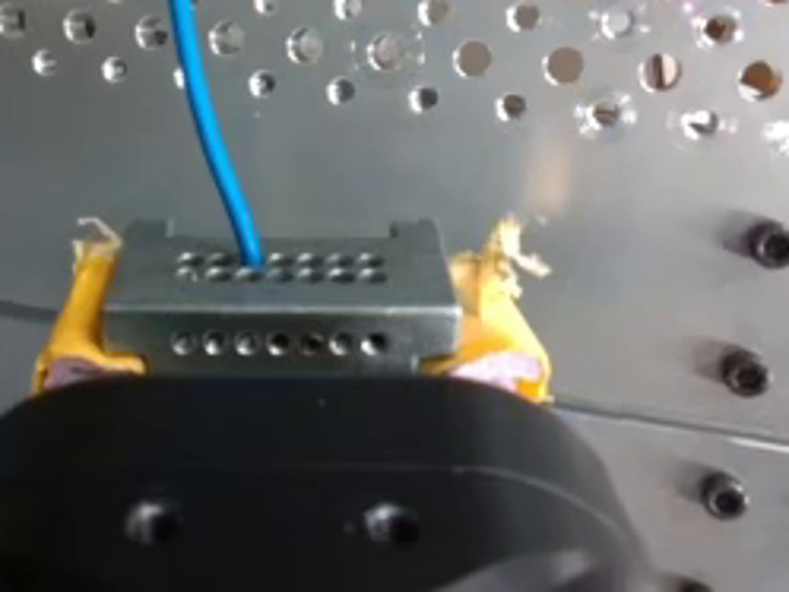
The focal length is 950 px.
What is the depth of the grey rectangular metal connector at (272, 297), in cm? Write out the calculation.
Physical size ≈ 4.2 cm
Opposite edges: (109, 297), (454, 297)
Size in the image = 454 - 109 = 345 px
Distance from the camera = focal length × physical size / size in the image = 950 × 4.2 / 345 = 11.6 cm
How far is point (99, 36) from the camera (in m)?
0.244
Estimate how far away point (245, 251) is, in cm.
12.3
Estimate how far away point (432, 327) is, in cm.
11.3
